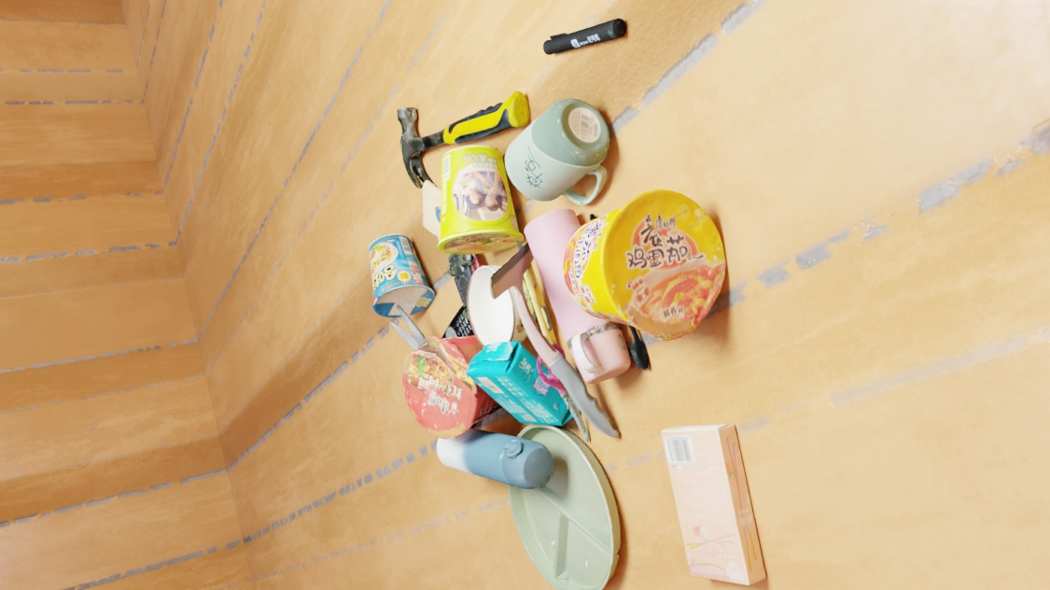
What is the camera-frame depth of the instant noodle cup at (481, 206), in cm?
111.5
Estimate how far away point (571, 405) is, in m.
1.03
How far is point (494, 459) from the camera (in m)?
1.11
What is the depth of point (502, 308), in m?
1.09
